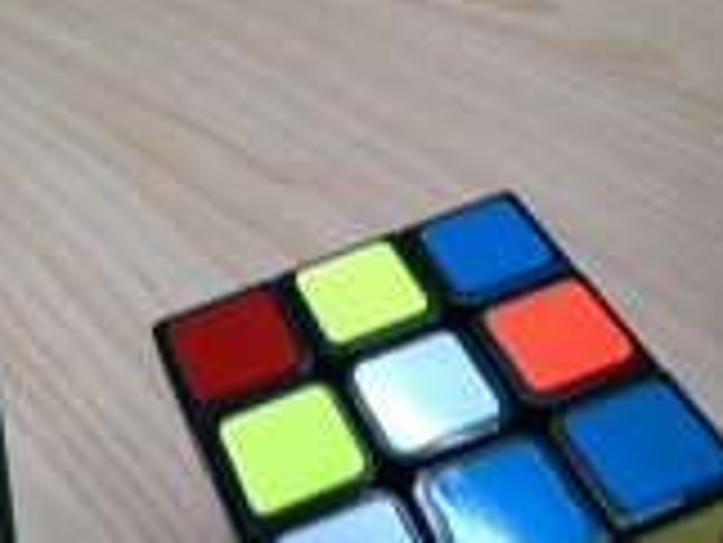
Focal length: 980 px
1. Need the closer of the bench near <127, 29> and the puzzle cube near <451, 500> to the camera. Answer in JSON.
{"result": "puzzle cube"}
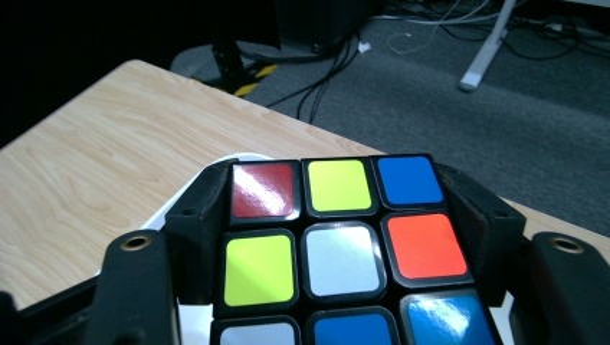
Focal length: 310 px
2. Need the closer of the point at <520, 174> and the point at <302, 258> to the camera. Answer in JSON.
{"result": "point at <302, 258>"}
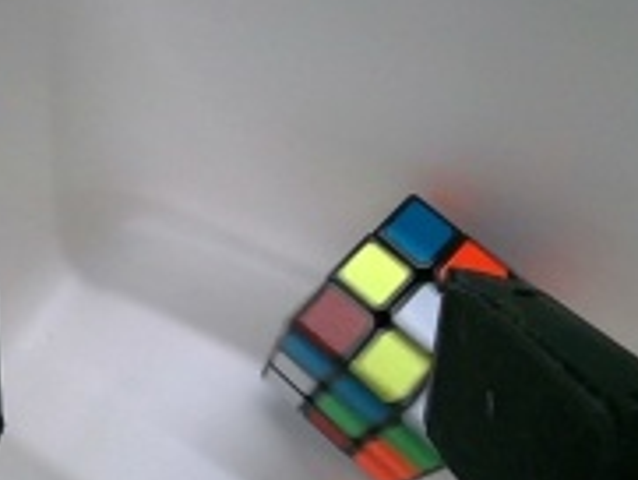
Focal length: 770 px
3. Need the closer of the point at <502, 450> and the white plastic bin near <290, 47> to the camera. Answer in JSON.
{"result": "point at <502, 450>"}
